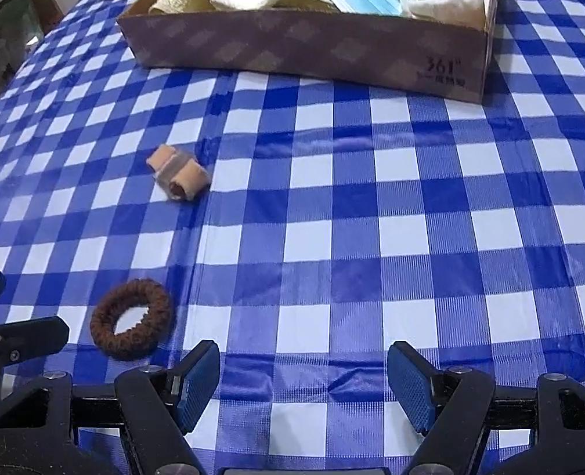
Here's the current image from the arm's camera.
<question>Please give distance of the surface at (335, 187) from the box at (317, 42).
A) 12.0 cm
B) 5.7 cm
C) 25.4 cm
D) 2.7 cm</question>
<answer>A</answer>
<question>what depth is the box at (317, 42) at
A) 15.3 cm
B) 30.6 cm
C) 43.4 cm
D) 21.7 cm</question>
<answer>B</answer>
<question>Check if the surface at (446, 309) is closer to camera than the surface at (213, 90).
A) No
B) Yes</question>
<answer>B</answer>
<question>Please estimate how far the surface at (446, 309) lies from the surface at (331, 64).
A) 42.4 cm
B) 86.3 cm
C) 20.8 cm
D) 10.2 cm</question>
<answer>C</answer>
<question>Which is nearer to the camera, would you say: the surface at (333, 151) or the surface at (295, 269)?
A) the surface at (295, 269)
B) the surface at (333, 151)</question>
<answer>A</answer>
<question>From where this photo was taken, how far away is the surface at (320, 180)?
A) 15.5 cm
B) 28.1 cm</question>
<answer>B</answer>
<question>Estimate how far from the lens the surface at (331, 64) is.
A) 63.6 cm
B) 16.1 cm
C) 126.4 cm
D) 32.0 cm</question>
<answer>D</answer>
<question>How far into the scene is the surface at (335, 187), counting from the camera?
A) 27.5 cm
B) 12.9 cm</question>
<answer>A</answer>
